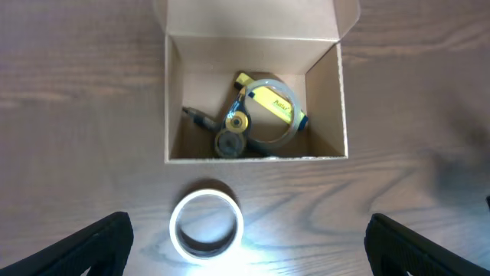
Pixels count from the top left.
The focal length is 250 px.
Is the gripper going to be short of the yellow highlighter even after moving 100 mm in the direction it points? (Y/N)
Y
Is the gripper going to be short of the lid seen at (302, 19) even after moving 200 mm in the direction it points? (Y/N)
Y
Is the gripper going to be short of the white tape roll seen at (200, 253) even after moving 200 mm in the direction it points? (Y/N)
N
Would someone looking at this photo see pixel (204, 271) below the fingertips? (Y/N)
Y
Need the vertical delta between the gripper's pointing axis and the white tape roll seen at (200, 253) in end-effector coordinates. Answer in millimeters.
down by 203 mm
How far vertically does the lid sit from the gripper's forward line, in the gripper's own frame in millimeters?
up by 70 mm
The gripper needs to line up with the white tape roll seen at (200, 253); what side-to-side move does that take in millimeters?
left by 61 mm
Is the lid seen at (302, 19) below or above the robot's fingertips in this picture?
above
